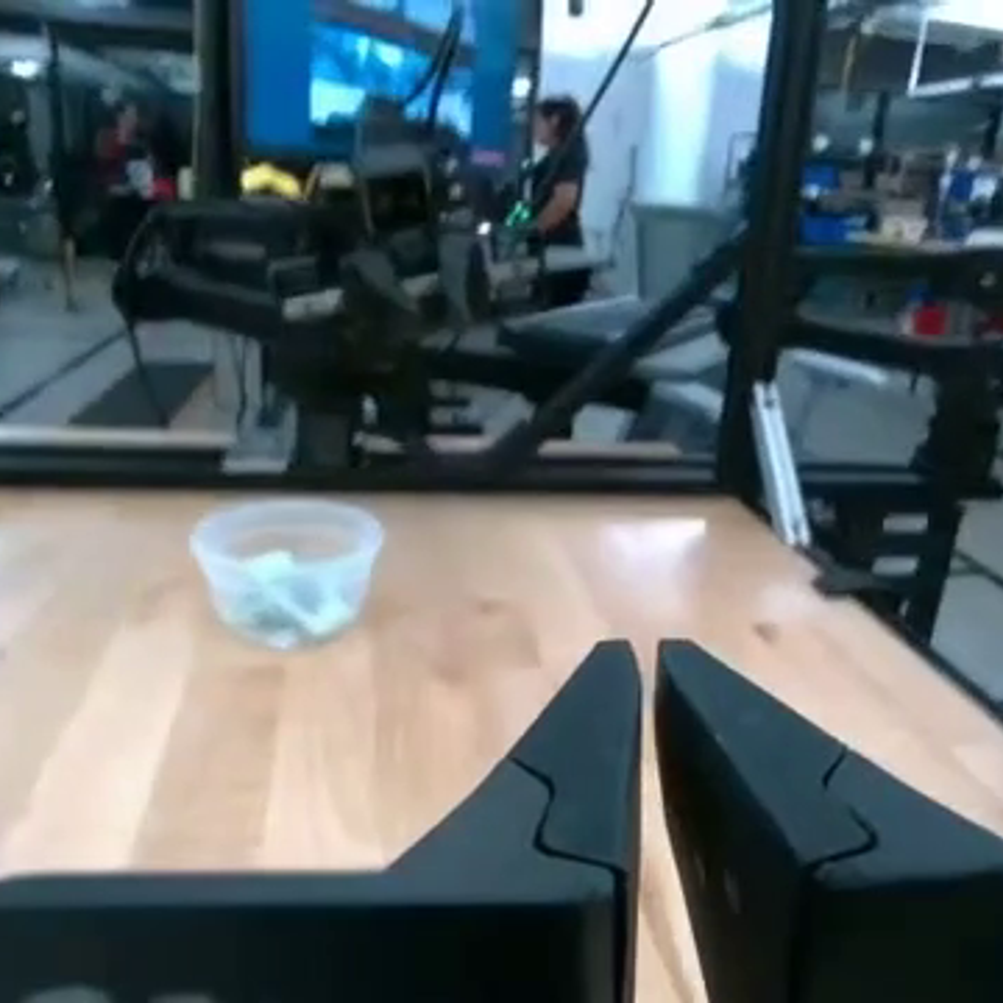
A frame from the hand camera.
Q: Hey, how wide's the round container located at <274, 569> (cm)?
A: My estimate is 8.8 cm.
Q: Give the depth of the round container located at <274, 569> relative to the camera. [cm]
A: The camera is 48.4 cm from the round container located at <274, 569>.
